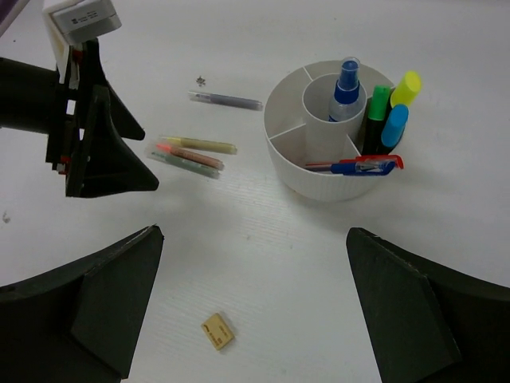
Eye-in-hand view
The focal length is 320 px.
Along the tool axis, the beige eraser sits beyond the tool tip by 2.8 cm.
Measured at the fingertips, my distance to the pen seen at (195, 96) is 38.4 cm.
The lateral shift required before the jaws line up with the round white organizer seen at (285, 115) is 3.9 cm right.
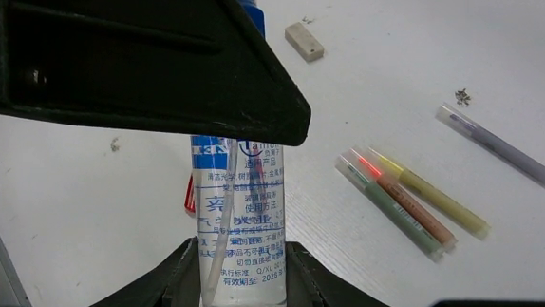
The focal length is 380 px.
Along the tool axis, the pale eraser sits beyond the tool tip by 32.4 cm.
The lateral shift required before the jaws line up with the pale eraser is 6.7 cm right.
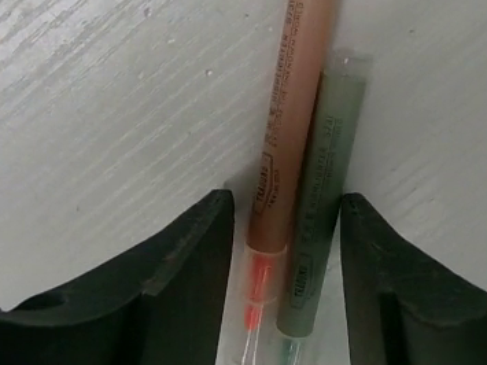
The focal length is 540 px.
Along the tool axis, the grey-green pen sits beyond the tool tip by 1.9 cm.
The lateral shift required before the jaws line up with the grey-green pen is 1.6 cm right.
